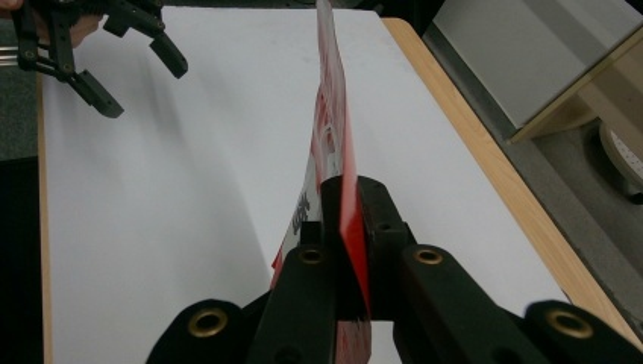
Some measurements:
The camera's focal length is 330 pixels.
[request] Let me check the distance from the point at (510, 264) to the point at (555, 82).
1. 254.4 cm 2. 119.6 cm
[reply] 2.
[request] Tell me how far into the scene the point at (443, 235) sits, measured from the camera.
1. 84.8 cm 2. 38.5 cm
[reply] 2.
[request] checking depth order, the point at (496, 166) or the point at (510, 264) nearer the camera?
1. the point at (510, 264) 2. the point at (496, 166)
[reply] 1.
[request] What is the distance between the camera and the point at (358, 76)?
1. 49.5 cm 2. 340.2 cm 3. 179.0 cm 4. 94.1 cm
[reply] 1.
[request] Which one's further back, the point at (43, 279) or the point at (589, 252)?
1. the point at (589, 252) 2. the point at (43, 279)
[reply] 1.
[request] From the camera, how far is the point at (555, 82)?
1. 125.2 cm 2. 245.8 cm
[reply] 1.
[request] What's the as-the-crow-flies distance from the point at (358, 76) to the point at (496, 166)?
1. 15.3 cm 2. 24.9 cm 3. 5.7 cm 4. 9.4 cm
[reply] 2.
